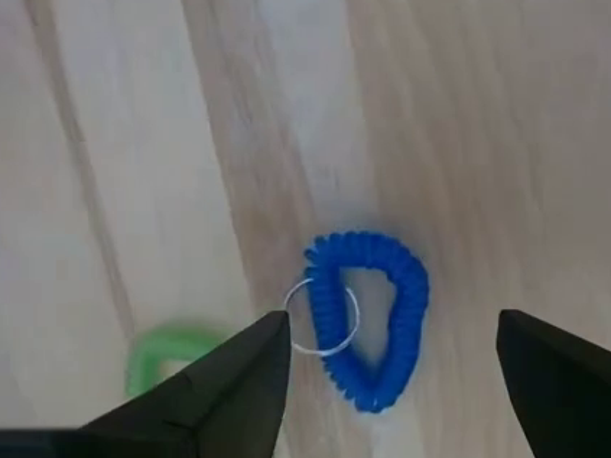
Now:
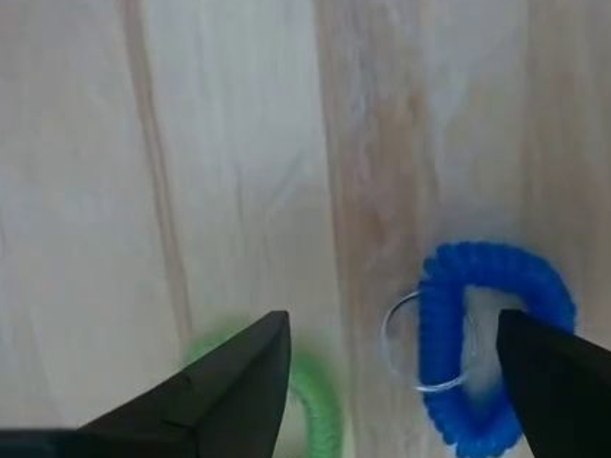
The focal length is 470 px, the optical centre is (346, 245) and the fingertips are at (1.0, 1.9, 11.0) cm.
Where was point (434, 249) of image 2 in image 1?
[312, 240]
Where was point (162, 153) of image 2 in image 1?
[95, 190]
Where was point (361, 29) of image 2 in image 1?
[234, 78]
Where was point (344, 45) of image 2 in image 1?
[223, 91]
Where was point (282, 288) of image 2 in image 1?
[201, 286]
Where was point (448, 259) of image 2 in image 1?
[325, 247]
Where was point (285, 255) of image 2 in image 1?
[200, 259]
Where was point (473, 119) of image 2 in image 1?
[329, 139]
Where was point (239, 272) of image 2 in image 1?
[166, 277]
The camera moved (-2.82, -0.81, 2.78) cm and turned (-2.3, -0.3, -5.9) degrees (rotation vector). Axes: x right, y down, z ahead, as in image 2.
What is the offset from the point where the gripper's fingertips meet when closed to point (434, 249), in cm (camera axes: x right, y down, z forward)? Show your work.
Match in image 1: (312, 240)
Lens distortion: small
With the camera's turn undone = (312, 240) rotated by (2.3, 0.3, 5.9) degrees = (316, 218)
Parallax in x = 316 - 434 = -118 px
Pixels from centre = 316 - 346 = -30 px
Depth = (focal length · move right - pixels from centre · move ahead) / parallax = (470 · (-2.82) - (-30) · 2.78) / (-118) = (-1325.4 - (-83.4)) / (-118) = -1242 / (-118) = 10.5 cm
Right of the camera = (x - centre x) · depth / focal length = (434 - 346) · 10.5 / 470 = 2.0 cm
Down from the camera = (y - centre y) · depth / focal length = (249 - 245) · 10.5 / 470 = 0.1 cm
From the fingertips = (right, down, depth) - fingertips = (2.0, 0.1, 10.5) - (1.0, 1.9, 11.0) = (1.0, -1.8, -0.5) cm
Between the fingers? no
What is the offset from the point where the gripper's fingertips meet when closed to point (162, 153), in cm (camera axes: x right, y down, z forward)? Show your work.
Match in image 1: (95, 190)
Lens distortion: small
With the camera's turn undone = (95, 190) rotated by (2.3, 0.3, 5.9) degrees = (104, 145)
Parallax in x = 104 - 162 = -58 px
Pixels from centre = 104 - 346 = -242 px
Depth = (focal length · move right - pixels from centre · move ahead) / parallax = (470 · (-2.82) - (-242) · 2.78) / (-58) = (-1325.4 - (-672.76)) / (-58) = -652.64 / (-58) = 11.3 cm
Right of the camera = (x - centre x) · depth / focal length = (162 - 346) · 11.3 / 470 = -4.4 cm
Down from the camera = (y - centre y) · depth / focal length = (153 - 245) · 11.3 / 470 = -2.2 cm
From the fingertips = (right, down, depth) - fingertips = (-4.4, -2.2, 11.3) - (1.0, 1.9, 11.0) = (-5.4, -4.1, 0.3) cm
Between the fingers? no
